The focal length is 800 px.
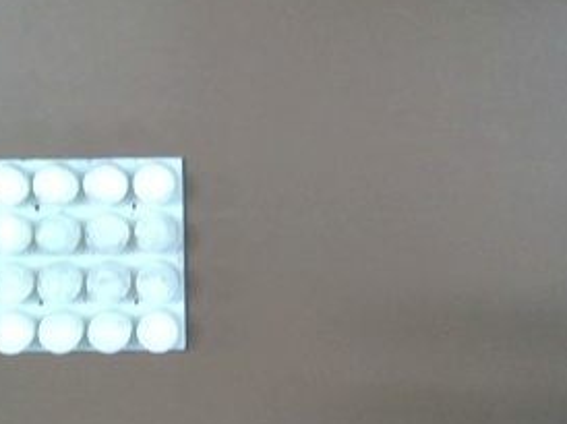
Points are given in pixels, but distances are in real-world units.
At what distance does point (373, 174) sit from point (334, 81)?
6.6 cm

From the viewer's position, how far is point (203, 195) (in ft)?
1.734

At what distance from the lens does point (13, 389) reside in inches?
21.02

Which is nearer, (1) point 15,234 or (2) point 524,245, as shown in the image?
(1) point 15,234

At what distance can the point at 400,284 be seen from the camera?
540 millimetres

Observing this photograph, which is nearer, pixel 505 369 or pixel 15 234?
pixel 15 234

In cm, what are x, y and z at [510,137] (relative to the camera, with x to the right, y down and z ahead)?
(14.9, -4.9, 53.4)

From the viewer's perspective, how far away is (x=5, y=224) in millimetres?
506

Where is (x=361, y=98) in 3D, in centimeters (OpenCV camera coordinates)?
(5.0, -7.5, 52.7)

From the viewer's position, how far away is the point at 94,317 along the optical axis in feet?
1.723

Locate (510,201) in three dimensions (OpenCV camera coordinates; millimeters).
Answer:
(150, -7, 538)

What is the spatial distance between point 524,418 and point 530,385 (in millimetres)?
23

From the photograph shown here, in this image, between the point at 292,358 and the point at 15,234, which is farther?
the point at 292,358

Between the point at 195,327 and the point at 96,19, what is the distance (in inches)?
8.38

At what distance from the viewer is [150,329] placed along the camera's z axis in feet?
1.701

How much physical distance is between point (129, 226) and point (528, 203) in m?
0.265

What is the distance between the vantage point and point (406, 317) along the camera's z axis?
0.542 metres

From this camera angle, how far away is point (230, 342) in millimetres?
538

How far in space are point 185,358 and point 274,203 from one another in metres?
0.120

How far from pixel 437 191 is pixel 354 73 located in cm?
9.5

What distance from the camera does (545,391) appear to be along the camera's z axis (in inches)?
21.72
